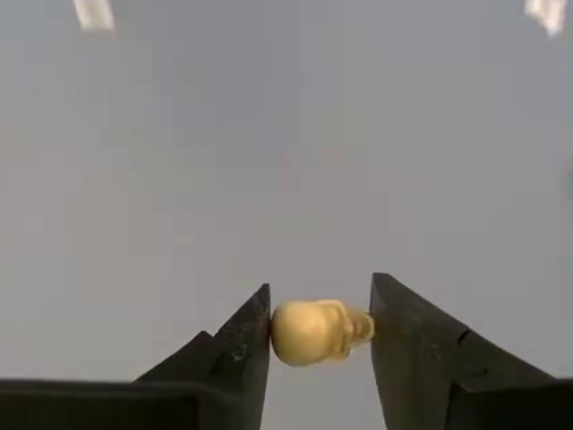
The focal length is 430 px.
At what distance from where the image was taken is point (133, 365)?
236 millimetres

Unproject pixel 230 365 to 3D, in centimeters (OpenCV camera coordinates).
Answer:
(-0.8, 2.2, 6.4)

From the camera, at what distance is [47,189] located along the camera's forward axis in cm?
26.3

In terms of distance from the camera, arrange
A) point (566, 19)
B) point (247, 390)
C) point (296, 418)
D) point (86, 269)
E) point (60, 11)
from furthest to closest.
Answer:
1. point (60, 11)
2. point (566, 19)
3. point (86, 269)
4. point (296, 418)
5. point (247, 390)

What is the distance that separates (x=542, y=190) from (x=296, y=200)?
0.136 metres

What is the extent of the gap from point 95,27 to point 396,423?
1.000ft

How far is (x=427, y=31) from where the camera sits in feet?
0.900

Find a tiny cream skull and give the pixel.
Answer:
(317, 331)

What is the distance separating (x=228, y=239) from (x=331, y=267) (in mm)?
61

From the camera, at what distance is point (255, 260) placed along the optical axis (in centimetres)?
24.6

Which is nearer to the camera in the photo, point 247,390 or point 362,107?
point 247,390

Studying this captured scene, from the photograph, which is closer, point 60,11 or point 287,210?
point 287,210

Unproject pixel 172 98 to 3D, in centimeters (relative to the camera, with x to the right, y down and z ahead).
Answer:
(-7.3, -7.4, 27.3)

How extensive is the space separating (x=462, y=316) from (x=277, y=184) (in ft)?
0.407

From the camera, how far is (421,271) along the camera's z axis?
0.240 m

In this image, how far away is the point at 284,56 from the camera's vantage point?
10.85 inches

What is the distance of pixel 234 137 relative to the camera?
0.265 meters

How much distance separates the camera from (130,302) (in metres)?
0.244
